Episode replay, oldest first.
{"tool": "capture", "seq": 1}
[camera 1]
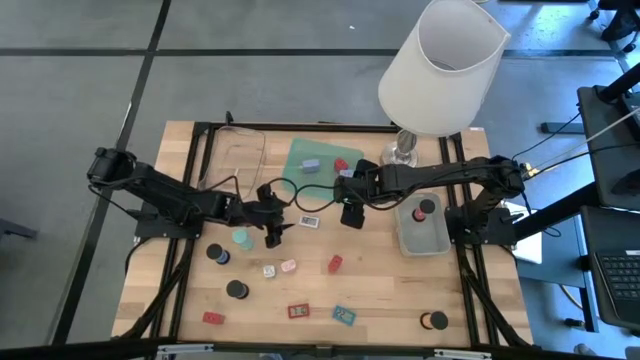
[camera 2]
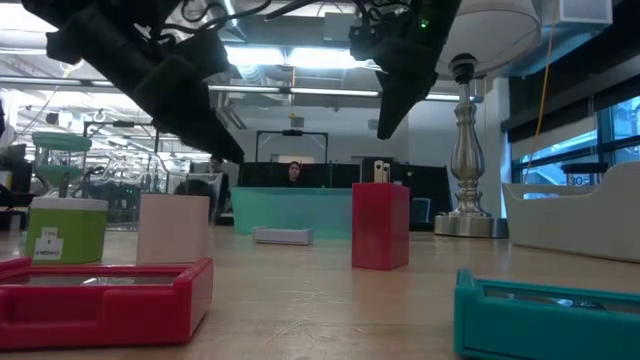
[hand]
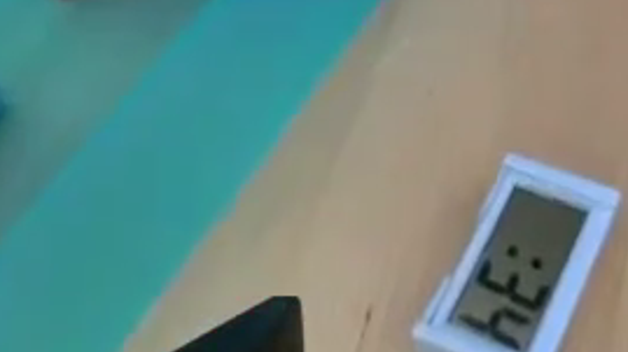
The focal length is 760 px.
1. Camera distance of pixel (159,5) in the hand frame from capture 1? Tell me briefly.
Somewhere near 30.3 cm.
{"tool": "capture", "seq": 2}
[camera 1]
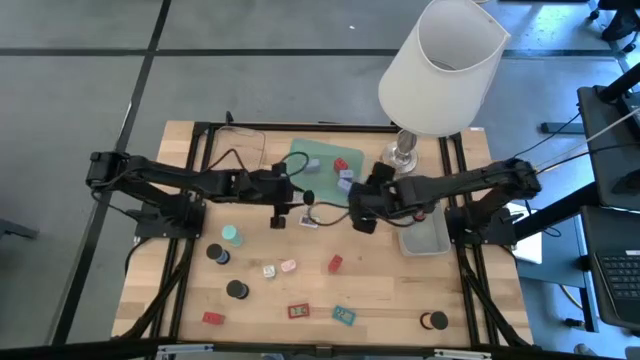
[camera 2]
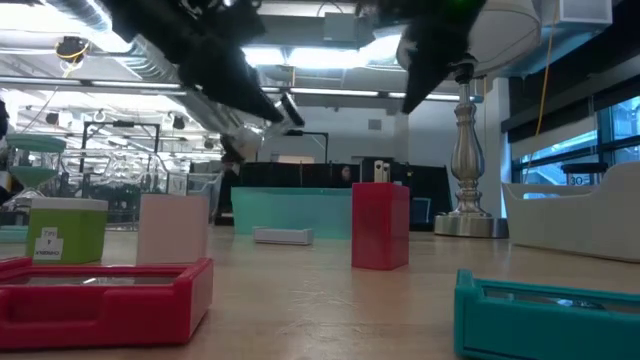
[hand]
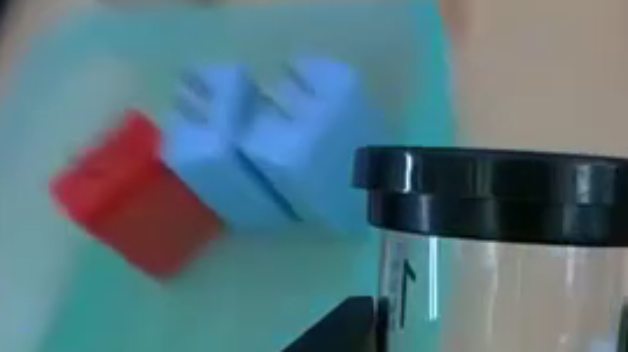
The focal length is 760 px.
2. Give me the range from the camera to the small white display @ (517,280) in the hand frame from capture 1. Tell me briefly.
I'd say 19.6 cm.
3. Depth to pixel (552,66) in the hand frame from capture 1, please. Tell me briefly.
It's roughly 24.9 cm from the lens.
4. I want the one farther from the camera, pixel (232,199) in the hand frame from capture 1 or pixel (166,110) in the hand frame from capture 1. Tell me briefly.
Pixel (232,199) in the hand frame from capture 1 is the farther one.
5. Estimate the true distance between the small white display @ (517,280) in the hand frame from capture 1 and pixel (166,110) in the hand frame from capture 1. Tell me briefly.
It's about 10.0 cm.
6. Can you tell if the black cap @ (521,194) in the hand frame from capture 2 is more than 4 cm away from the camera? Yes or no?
Yes.
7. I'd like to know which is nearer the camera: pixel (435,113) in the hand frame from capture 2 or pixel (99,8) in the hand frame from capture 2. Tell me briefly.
pixel (435,113) in the hand frame from capture 2
